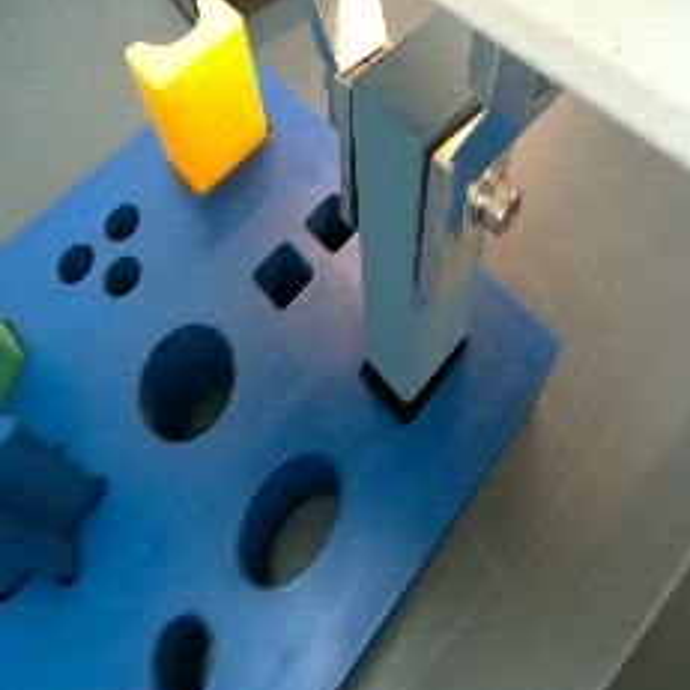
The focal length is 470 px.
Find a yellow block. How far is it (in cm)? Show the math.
Pixel: (201, 91)
Edge pixels: (154, 115), (252, 71)
Size in pixels = sqrt((252 - 154)**2 + (115 - 71)**2) = 107 px
Actual size ~ 4.9 cm
Distance = focal length * actual size / size in pixels = 470 * 4.9 / 107 = 21.5 cm
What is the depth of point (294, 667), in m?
0.161
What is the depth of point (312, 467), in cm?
20.2
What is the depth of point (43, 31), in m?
0.385
